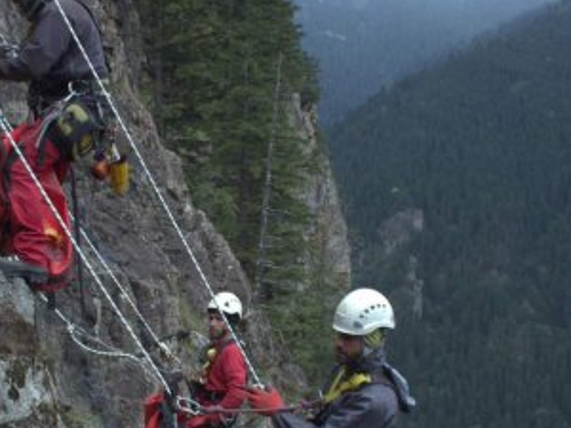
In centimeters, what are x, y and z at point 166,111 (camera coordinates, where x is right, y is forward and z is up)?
(-289, 2604, 250)

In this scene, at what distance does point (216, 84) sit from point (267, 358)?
1077cm

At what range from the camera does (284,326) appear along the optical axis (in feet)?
79.8

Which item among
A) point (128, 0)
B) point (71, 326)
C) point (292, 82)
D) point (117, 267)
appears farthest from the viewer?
point (292, 82)

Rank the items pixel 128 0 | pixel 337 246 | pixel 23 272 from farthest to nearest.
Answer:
pixel 337 246 > pixel 128 0 > pixel 23 272

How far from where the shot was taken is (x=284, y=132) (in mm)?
27852

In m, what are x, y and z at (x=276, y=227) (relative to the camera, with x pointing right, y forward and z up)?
(-0.21, 25.84, -0.32)

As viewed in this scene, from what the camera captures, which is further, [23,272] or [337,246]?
[337,246]

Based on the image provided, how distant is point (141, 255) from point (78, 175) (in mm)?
1202

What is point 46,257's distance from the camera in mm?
6773

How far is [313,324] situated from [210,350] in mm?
16411

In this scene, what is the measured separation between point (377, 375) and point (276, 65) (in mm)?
24697

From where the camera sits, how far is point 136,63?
76.0 feet

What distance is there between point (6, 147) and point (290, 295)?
19149mm

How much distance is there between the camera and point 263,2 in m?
32.5

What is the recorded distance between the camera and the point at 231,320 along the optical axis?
9682 mm

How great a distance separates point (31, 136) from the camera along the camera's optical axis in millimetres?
6862

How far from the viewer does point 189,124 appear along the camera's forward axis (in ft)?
88.8

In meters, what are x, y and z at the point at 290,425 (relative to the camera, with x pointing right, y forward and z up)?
(0.03, 5.85, -1.16)

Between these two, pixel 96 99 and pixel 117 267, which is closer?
pixel 96 99

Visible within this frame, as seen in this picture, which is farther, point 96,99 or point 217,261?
point 217,261

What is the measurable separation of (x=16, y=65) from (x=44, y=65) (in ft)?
0.62

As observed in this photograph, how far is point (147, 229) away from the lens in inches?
533
